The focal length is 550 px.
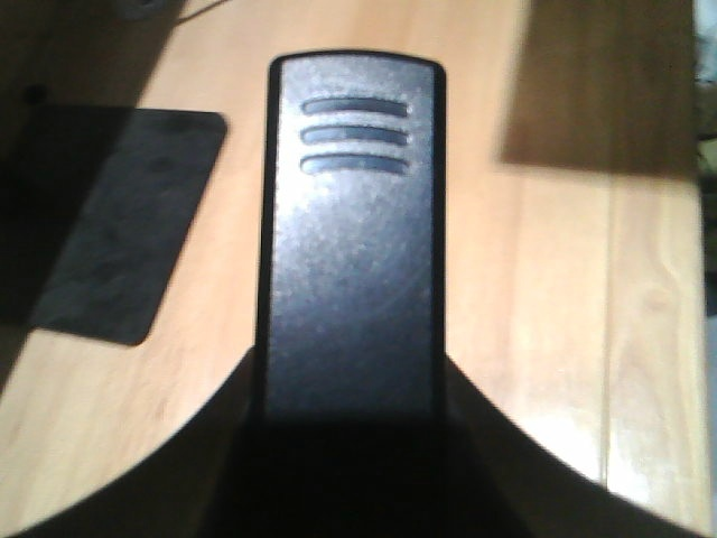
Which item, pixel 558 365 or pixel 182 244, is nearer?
pixel 558 365

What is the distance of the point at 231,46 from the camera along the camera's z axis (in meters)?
0.433

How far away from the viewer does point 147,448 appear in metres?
0.318

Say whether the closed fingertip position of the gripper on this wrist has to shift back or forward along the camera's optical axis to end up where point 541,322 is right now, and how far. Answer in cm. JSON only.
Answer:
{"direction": "forward", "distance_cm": 16.3}

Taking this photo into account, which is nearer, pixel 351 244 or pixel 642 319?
pixel 351 244

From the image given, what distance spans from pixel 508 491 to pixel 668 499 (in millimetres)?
227

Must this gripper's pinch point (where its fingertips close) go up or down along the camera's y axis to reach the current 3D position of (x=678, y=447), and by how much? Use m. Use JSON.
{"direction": "down", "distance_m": 0.059}

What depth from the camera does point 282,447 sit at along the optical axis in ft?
0.254

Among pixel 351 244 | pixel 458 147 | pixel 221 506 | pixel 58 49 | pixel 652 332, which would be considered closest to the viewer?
pixel 221 506

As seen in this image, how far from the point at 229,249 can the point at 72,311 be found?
0.374ft

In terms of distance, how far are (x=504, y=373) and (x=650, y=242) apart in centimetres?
10.2

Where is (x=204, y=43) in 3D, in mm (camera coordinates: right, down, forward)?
(-108, -161, 443)

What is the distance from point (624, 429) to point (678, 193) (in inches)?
5.06

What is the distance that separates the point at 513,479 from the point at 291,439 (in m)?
0.030

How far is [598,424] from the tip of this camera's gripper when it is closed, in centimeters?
18.9

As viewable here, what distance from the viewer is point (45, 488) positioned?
32.6cm

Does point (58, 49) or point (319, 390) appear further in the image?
point (58, 49)

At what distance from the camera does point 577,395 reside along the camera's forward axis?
0.265m

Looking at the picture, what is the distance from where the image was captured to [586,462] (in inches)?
9.98

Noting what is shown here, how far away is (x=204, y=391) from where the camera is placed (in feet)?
1.057

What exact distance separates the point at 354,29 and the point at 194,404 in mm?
280

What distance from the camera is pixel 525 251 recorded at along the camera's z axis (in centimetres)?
30.1

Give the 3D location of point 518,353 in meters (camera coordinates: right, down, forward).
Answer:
(0.089, 0.054, 0.280)

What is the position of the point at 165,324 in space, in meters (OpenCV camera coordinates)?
(-0.110, 0.049, 0.350)

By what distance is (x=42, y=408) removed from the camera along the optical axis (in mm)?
351

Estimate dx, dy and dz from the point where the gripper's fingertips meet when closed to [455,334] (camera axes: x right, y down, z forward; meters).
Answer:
(0.060, 0.016, 0.172)

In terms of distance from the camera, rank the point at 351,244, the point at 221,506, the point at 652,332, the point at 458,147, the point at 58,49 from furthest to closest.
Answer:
1. the point at 58,49
2. the point at 458,147
3. the point at 652,332
4. the point at 351,244
5. the point at 221,506
